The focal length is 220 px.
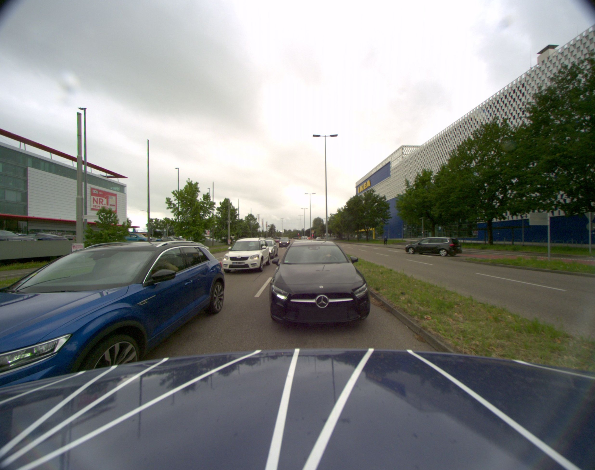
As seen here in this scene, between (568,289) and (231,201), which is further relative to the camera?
(231,201)

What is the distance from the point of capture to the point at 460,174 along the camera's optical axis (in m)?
29.0

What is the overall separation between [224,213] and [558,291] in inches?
1847

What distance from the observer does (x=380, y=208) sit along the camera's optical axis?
202 ft

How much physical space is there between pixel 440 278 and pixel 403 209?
119ft

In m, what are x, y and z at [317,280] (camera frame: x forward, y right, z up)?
(3.81, 0.35, -0.80)

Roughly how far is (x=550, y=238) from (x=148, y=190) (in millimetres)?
54587

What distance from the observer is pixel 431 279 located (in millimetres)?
8108

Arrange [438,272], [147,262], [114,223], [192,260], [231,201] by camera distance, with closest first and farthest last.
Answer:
[147,262], [192,260], [438,272], [114,223], [231,201]

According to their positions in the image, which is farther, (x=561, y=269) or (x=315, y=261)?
(x=561, y=269)

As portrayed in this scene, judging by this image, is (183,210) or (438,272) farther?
(183,210)

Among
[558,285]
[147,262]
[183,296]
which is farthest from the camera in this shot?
[558,285]

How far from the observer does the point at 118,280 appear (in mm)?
3660

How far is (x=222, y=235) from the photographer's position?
47.9 meters

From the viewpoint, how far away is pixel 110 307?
2211 mm

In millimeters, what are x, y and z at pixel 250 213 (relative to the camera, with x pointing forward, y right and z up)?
(75670, -16232, 7346)

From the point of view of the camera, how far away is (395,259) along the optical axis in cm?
1650

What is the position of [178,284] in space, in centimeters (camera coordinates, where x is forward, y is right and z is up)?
(338, -185, -77)

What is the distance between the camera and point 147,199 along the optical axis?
21424 millimetres

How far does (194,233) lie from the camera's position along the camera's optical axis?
102 feet

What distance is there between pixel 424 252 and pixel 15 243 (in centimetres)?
3151

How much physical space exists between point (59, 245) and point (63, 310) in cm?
2390

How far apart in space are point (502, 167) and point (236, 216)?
4462 cm
